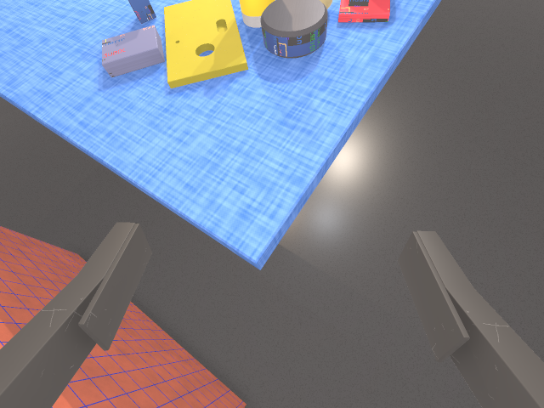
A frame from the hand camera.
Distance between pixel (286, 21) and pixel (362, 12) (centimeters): 11.2
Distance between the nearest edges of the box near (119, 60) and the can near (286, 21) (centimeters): 14.1
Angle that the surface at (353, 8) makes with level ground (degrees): 0
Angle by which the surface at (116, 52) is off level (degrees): 0
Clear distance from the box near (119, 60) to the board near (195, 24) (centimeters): 0.6
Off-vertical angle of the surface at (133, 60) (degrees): 1
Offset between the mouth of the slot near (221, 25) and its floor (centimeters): 0.6
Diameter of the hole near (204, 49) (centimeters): 2.7
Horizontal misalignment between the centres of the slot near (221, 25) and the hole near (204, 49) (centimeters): 5.3
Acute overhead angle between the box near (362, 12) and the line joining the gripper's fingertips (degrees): 9
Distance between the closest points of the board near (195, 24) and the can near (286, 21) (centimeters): 2.9
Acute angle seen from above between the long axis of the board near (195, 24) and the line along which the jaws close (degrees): 76
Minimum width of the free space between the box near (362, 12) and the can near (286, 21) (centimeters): 2.4
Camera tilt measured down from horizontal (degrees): 63
